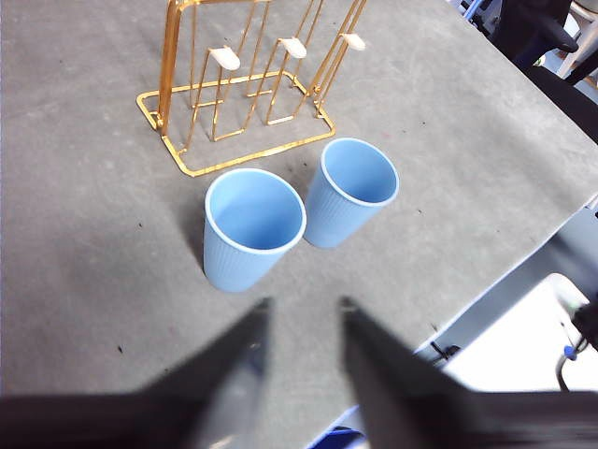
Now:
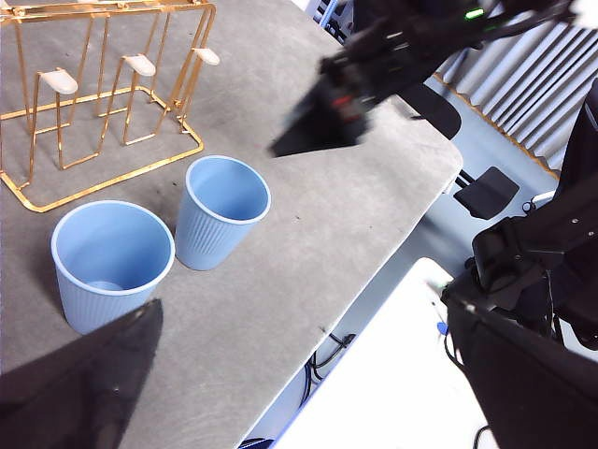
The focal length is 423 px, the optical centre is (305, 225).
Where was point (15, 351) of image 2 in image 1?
[161, 291]
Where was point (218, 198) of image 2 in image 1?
[348, 178]
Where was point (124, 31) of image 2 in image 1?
[275, 19]
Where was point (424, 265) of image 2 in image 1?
[557, 280]
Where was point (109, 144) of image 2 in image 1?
[253, 123]
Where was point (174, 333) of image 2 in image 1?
[291, 301]
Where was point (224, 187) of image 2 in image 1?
[354, 170]
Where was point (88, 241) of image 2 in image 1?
[231, 204]
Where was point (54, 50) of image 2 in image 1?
[216, 35]
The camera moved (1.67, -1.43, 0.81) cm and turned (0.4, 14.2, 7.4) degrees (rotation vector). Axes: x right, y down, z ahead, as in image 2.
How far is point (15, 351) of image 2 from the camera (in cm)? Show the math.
Same point in image 1: (161, 291)
Lens distortion: small
Corrected for the turn = (161, 291) rotated by (-0.4, -14.2, -7.4) degrees = (42, 330)
Shift in x = 42 - 15 = 27 px
Pixels from centre = 42 - 305 = -263 px
Depth = (focal length * move right - pixels from centre * move ahead) / shift = (423 * 1.67 - (-263) * 0.81) / 27 = (706.41 - (-213.03)) / 27 = 919.44 / 27 = 34.1 cm
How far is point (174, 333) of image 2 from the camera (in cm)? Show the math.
Same point in image 1: (291, 301)
Lens distortion: small
Corrected for the turn = (291, 301) rotated by (-0.4, -14.2, -7.4) degrees = (194, 315)
Shift in x = 194 - 174 = 20 px
Pixels from centre = 194 - 305 = -111 px
Depth = (focal length * move right - pixels from centre * move ahead) / shift = (423 * 1.67 - (-111) * 0.81) / 20 = (706.41 - (-89.91)) / 20 = 796.32 / 20 = 39.8 cm
